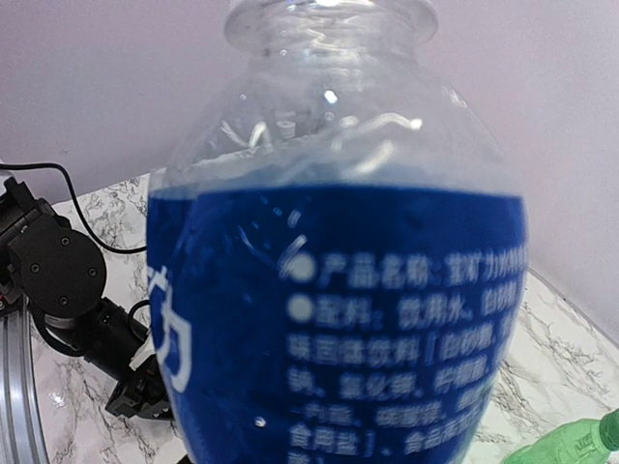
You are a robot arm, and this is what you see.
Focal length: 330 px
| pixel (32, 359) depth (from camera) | 306 millimeters. |
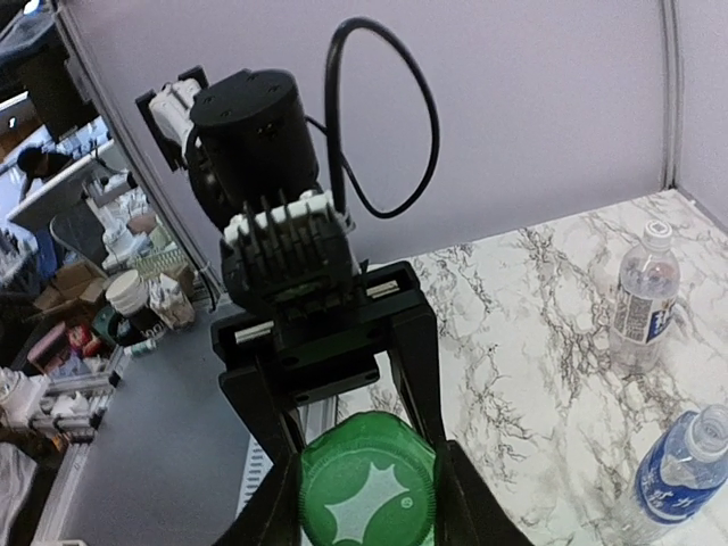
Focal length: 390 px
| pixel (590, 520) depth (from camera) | 284 millimeters. |
